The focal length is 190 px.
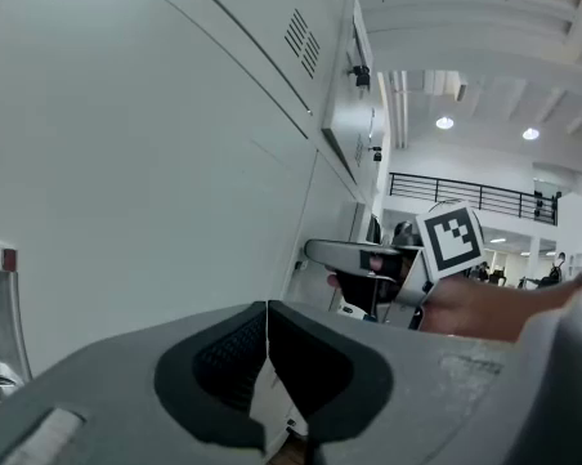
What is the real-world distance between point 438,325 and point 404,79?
5.16 metres

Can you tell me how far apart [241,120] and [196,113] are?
39 mm

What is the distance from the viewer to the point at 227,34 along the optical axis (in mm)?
90

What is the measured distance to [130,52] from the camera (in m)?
0.05

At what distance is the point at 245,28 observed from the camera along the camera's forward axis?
100 mm

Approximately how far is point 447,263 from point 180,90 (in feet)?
0.84

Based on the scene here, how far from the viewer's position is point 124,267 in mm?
82

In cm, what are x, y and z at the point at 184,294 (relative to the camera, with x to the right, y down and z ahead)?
(-7.1, 4.4, 12.1)

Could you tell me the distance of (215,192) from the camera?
0.12 meters

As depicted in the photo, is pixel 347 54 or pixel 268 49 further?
pixel 347 54

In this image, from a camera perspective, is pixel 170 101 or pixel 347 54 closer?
pixel 170 101

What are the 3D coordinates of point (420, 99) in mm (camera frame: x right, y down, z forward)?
(3296, -3140, 3710)

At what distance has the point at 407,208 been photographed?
5618mm

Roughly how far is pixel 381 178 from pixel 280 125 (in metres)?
6.28

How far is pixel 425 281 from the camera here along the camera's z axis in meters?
0.17

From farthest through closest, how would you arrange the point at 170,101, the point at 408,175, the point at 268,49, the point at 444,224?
the point at 408,175
the point at 444,224
the point at 268,49
the point at 170,101

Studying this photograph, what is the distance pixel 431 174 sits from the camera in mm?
5113

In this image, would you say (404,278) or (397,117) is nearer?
(404,278)

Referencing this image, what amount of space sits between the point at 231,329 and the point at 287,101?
194 millimetres

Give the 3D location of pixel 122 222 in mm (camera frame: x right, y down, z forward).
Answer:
(-84, -3, 77)

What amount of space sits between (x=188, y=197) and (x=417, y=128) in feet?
22.68

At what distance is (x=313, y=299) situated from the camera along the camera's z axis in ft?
1.14

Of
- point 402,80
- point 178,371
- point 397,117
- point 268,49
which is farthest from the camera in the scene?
point 397,117
